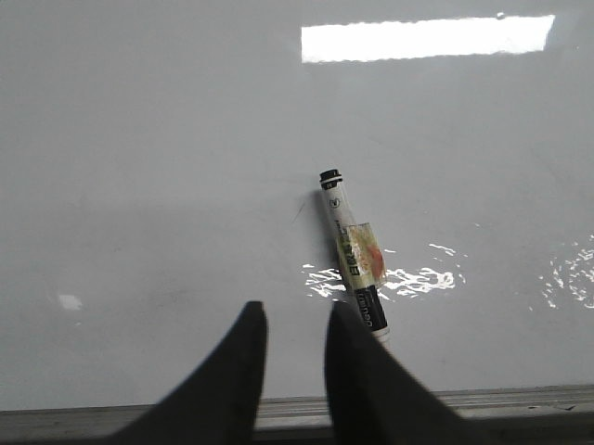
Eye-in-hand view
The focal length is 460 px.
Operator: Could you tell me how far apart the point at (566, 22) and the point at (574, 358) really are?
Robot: They're about 24.6 cm apart.
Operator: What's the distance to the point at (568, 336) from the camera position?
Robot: Approximately 32.3 cm.
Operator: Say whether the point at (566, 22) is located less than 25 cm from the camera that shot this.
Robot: no
